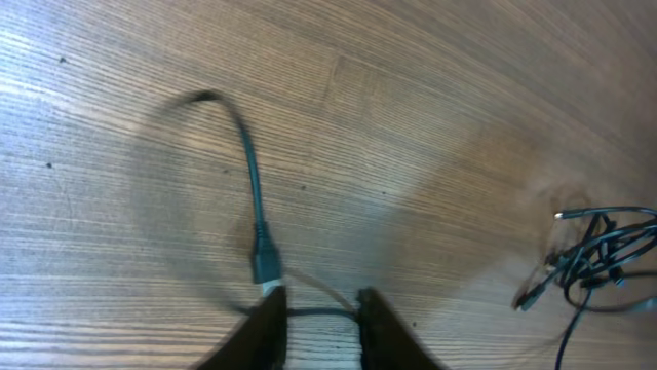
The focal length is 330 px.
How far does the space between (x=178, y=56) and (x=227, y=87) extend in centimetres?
3.4

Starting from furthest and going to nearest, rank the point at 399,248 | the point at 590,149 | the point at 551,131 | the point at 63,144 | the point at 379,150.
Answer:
1. the point at 590,149
2. the point at 551,131
3. the point at 399,248
4. the point at 379,150
5. the point at 63,144

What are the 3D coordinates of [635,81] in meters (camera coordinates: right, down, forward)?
(0.400, -0.136, 0.430)

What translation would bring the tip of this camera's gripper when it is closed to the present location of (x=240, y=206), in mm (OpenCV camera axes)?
(-62, -19, 143)

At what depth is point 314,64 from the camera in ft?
0.804

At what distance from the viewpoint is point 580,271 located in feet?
1.426

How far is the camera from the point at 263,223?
0.247 metres

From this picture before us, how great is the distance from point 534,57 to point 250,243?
0.338 metres

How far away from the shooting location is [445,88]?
30.0cm

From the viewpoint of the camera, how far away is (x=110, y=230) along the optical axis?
205 mm

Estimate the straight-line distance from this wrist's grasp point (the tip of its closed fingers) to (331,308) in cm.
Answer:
20.1

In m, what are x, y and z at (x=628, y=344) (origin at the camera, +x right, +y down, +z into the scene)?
(0.491, 0.260, 0.541)

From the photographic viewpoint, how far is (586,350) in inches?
19.16

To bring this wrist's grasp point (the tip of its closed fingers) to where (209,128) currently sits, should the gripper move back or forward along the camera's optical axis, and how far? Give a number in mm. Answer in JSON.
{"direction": "forward", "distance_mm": 126}

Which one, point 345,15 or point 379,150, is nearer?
point 345,15

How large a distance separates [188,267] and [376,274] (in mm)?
158

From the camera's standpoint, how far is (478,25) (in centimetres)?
30.5

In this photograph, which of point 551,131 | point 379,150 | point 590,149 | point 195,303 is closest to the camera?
point 195,303

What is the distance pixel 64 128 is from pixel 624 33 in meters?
0.577

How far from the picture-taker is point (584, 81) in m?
0.385

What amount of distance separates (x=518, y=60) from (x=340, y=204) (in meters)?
0.240

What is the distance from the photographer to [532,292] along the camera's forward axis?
1.329 feet

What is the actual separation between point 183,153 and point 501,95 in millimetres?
300

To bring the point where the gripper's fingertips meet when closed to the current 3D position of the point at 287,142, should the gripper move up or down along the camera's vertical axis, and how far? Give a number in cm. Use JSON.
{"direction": "up", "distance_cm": 6.6}

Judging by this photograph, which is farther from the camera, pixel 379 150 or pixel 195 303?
pixel 379 150

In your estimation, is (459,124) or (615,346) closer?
(459,124)

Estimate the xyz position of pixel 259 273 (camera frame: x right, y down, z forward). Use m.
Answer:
(-0.052, 0.066, 0.249)
